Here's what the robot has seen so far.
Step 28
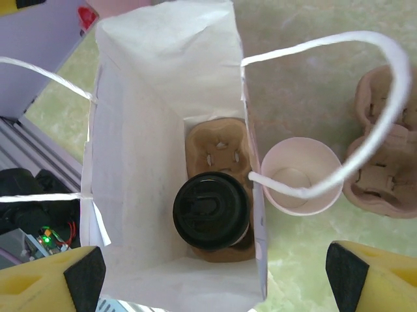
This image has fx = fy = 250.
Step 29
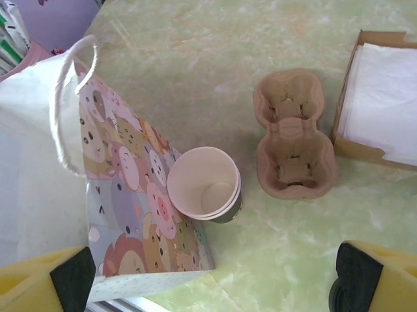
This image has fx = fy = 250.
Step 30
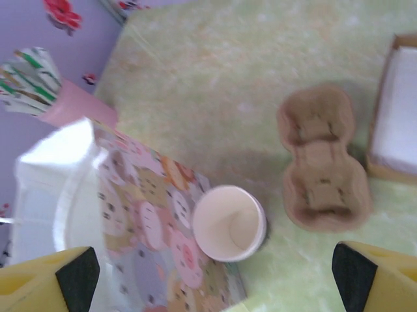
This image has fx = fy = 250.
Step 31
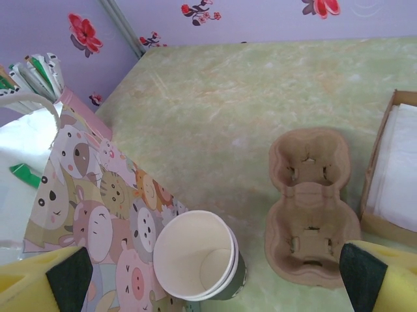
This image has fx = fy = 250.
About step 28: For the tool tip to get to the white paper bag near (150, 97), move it seven centimetres left, one centimetre up and twenty-three centimetres forward.
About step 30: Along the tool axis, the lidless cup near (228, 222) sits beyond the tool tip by twenty-five centimetres.
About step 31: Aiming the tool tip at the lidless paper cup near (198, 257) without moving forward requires two centimetres left and twenty centimetres down.
